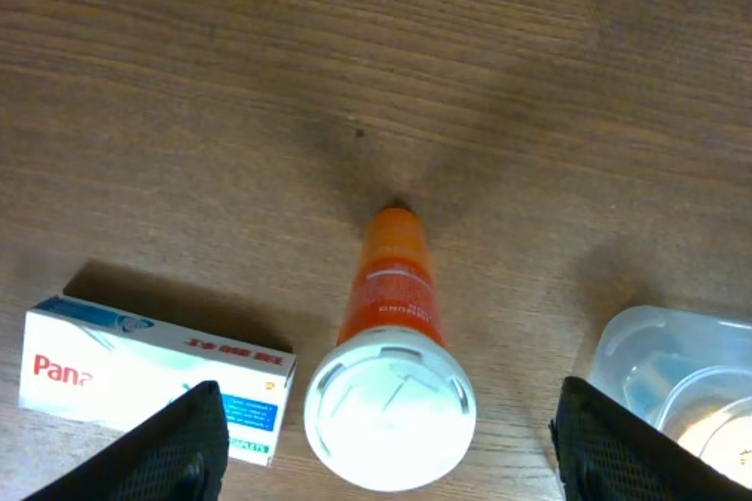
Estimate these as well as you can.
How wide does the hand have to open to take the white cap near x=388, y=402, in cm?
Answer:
3.4 centimetres.
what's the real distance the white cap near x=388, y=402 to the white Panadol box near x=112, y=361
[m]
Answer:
0.176 metres.
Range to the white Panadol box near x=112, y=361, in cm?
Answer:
21.5 centimetres.
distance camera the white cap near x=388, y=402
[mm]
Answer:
95 millimetres.
